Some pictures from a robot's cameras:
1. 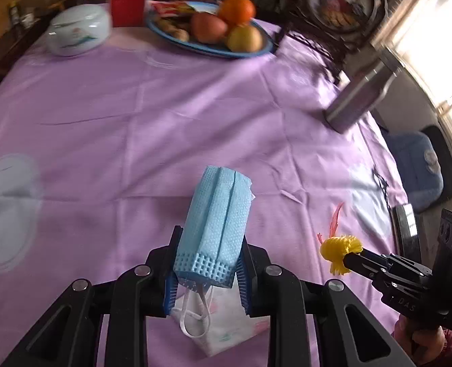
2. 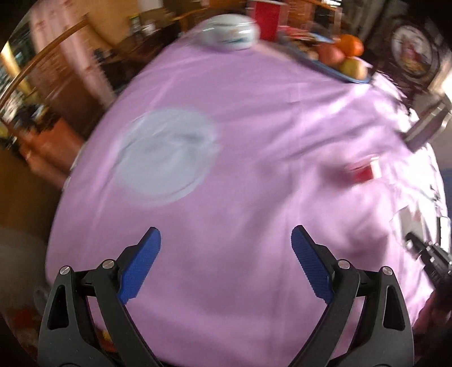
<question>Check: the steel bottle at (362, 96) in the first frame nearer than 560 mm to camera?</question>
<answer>Yes.</answer>
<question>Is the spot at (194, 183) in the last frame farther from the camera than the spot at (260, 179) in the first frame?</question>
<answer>No.</answer>
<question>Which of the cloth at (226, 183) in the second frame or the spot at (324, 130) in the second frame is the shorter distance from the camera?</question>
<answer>cloth at (226, 183) in the second frame</answer>
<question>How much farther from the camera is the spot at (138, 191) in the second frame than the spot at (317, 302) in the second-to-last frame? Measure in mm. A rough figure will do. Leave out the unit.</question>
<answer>131</answer>
